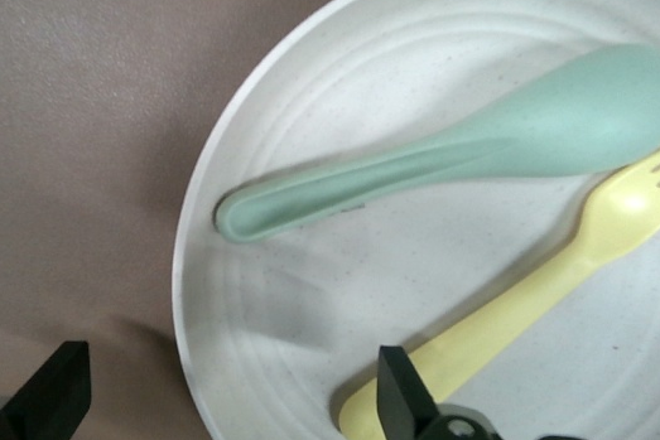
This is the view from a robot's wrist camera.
If the image were displayed upside down on a monitor, which of the spoon located at (587, 119) or the fork located at (624, 208) would a viewer see further down the screen?
A: the spoon
B: the fork
A
Should the operator aim the camera further left or right to push the fork located at (624, 208) out of the frame sooner?
A: left
B: right
A
Moving your eyes upward from the bottom of the picture, which do you hit first: the fork located at (624, 208) or the spoon located at (587, 119)?
A: the spoon
B: the fork
B
